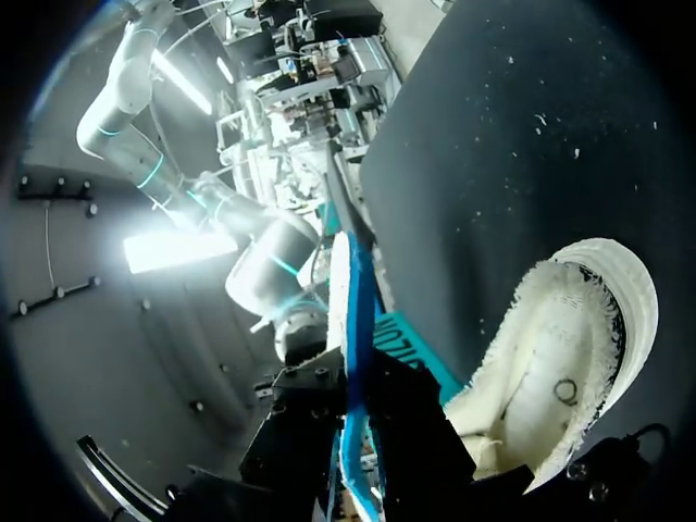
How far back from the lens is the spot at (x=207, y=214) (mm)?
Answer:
I'd estimate 435 millimetres.
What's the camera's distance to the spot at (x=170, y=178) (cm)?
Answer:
I'd estimate 35.5 centimetres.
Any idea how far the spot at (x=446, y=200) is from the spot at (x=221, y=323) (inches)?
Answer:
Straight line: 151.0 inches.
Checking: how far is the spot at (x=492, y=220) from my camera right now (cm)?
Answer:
Roughly 14.5 centimetres.
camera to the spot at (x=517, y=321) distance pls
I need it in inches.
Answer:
The camera is 3.3 inches from the spot at (x=517, y=321).
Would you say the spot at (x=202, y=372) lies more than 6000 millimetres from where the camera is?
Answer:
No.
